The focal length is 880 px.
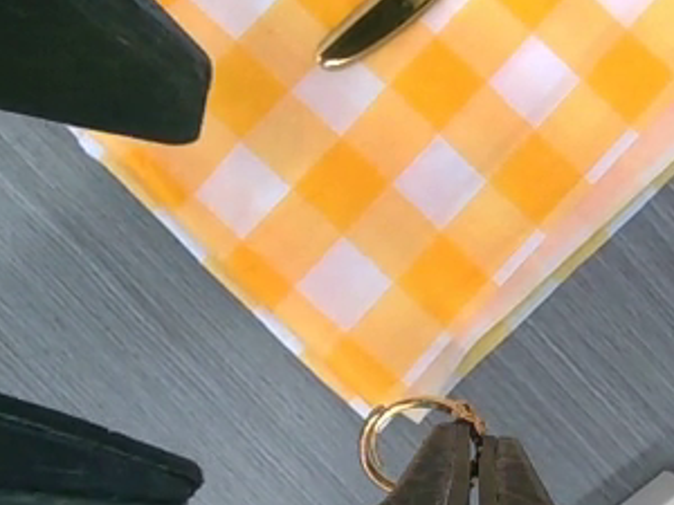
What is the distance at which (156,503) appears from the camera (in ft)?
0.33

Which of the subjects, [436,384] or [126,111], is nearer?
[126,111]

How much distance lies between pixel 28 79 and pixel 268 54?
0.21m

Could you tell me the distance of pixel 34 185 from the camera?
344mm

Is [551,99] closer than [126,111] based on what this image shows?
No

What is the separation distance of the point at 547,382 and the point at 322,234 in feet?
0.34

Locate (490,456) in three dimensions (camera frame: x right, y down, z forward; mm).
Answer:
(22, 30, 125)

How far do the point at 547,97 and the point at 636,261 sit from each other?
0.234 feet

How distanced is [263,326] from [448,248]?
0.07 m

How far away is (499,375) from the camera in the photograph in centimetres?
33.1

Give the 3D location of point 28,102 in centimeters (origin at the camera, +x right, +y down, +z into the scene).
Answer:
(-4.2, -2.0, 13.3)

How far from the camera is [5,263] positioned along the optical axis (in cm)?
34.4

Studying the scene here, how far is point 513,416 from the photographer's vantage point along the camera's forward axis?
0.33 meters

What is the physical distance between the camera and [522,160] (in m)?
0.33

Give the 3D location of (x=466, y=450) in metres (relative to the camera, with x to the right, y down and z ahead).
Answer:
(0.019, 0.030, 0.129)

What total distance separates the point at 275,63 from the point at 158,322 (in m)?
0.10

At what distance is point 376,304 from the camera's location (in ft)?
1.07

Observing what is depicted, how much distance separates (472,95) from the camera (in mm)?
332

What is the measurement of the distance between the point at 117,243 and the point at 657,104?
0.21 m

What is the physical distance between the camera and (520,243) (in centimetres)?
32.8
